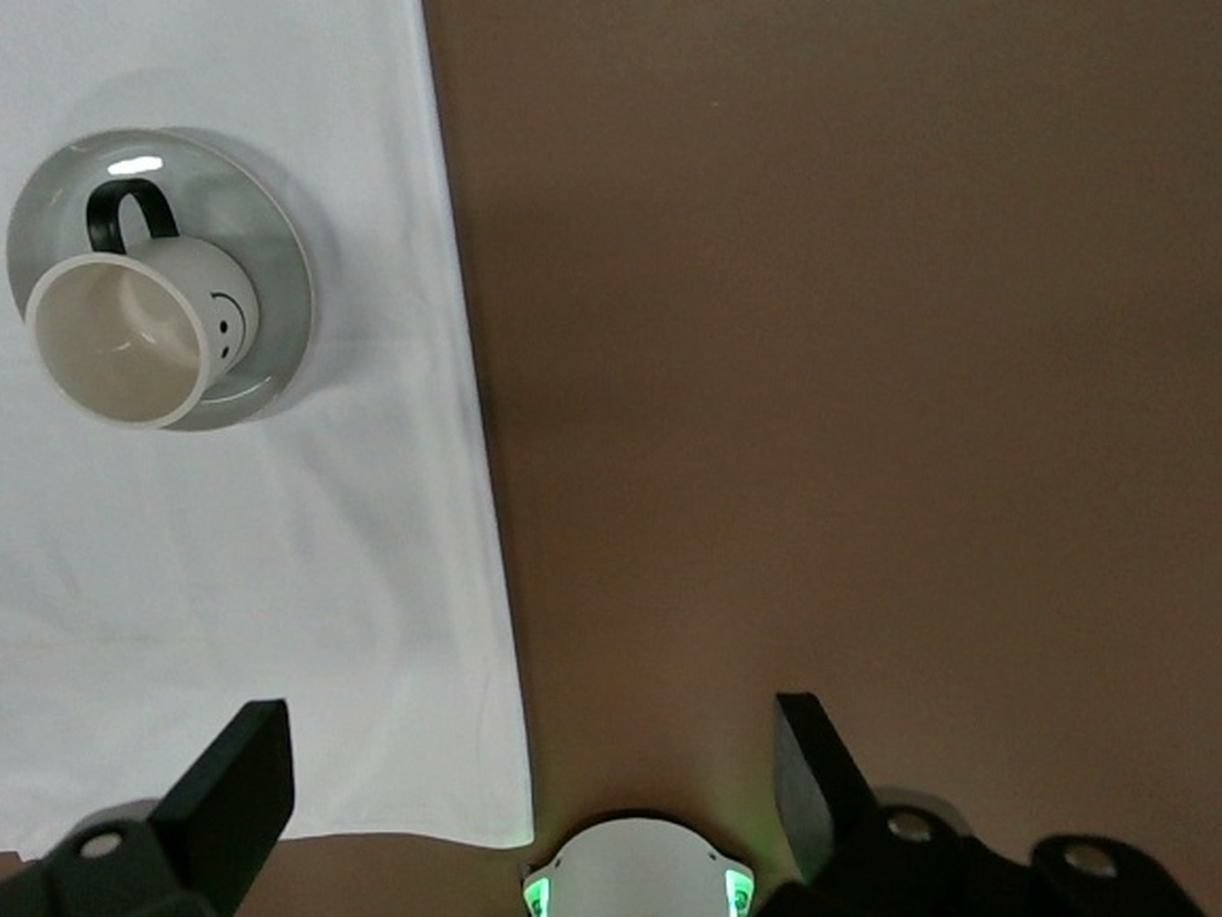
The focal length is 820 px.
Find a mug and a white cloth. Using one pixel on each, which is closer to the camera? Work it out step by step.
Mug: at (138, 333), depth ~ 51.4 cm
White cloth: at (113, 583), depth ~ 58.6 cm
Depths: 51.4 < 58.6
Closer: mug
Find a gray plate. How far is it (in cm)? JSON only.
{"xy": [223, 206], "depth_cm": 47.9}
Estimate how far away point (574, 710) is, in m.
0.609
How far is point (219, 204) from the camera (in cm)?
48.0
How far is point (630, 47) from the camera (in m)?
0.446
